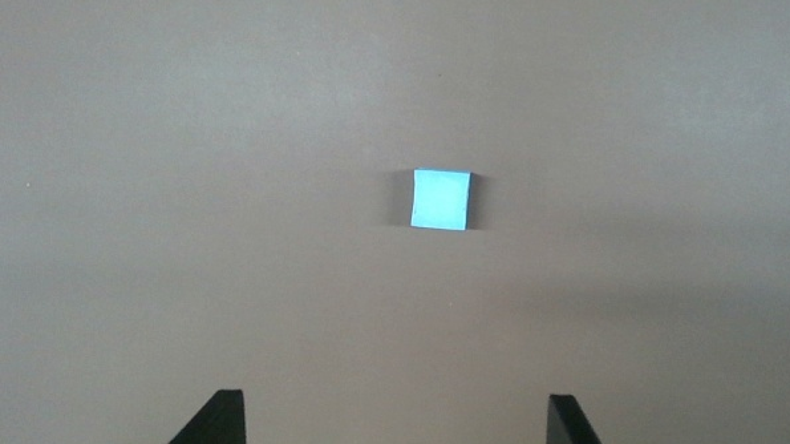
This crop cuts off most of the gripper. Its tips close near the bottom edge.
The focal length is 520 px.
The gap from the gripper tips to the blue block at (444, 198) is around 44.2 centimetres.
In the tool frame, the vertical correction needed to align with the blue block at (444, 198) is 5.9 centimetres up.
